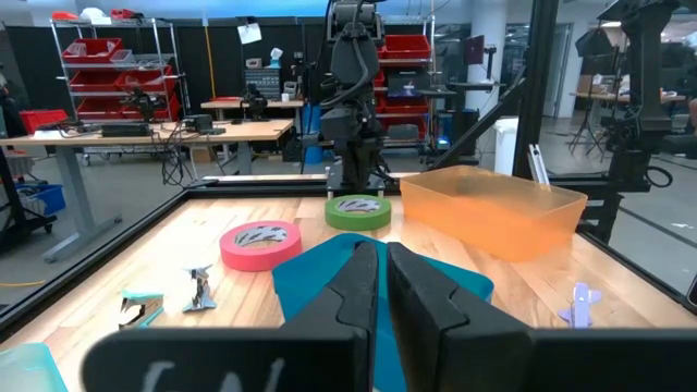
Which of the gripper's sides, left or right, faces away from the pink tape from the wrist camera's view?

right

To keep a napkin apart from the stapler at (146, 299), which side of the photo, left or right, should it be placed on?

right

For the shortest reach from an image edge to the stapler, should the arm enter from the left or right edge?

left

